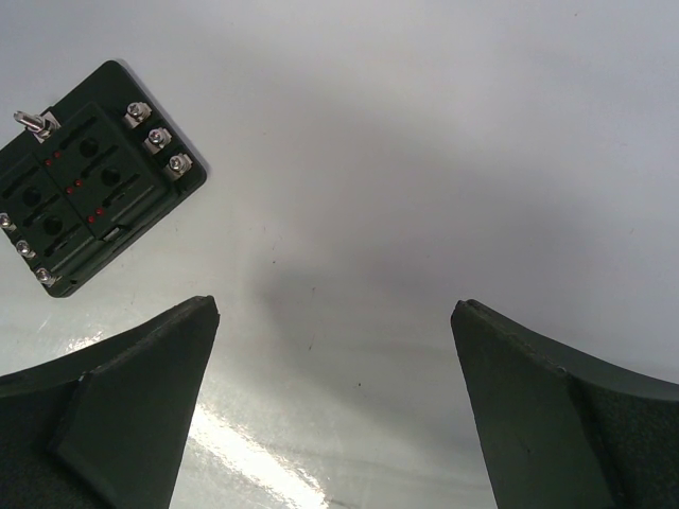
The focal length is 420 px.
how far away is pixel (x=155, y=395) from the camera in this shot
101 mm
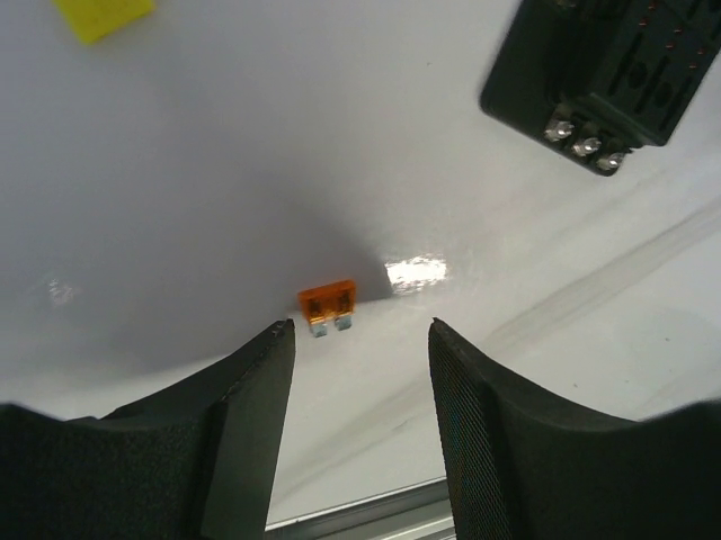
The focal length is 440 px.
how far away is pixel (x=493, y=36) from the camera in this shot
136 mm
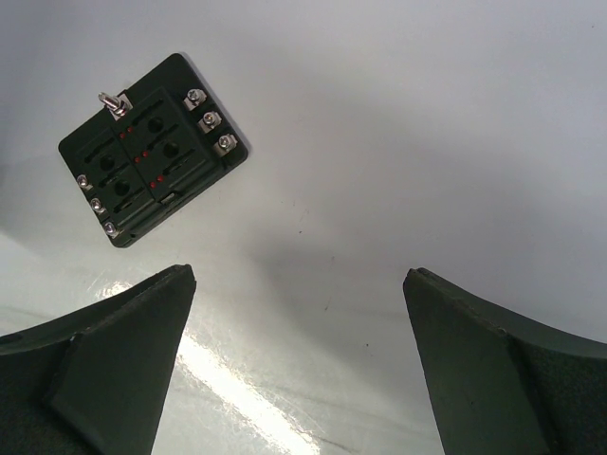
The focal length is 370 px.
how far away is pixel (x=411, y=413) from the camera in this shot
167 mm
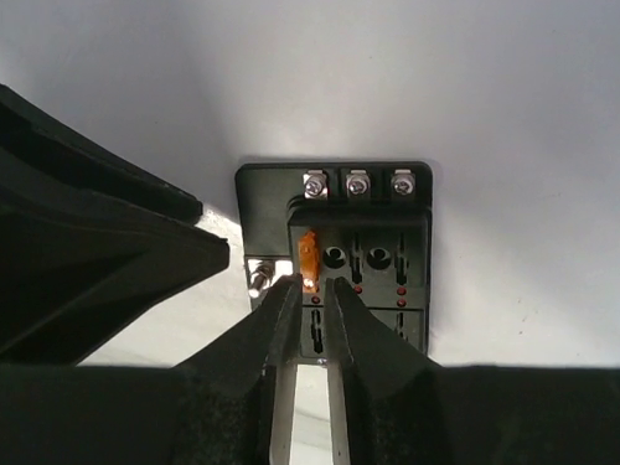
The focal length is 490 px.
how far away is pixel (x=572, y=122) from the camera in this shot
154 mm
